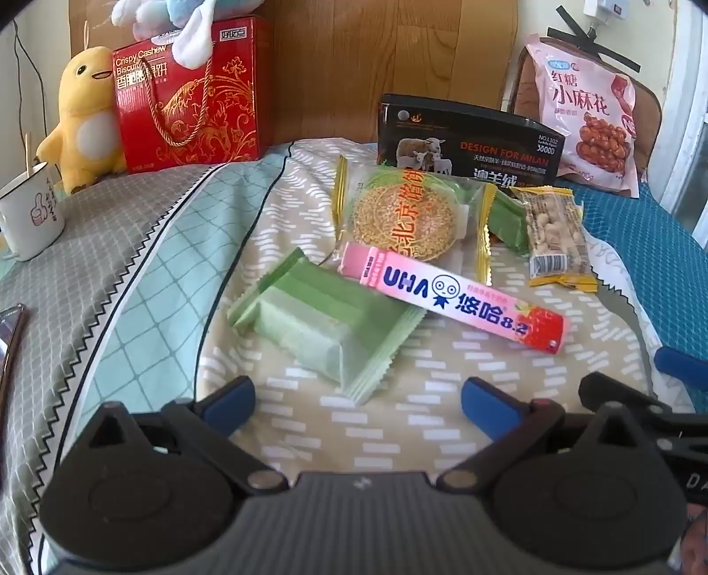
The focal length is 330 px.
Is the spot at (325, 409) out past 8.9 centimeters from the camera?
yes

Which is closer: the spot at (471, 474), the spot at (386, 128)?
spot at (471, 474)

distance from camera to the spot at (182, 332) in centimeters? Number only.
16.3

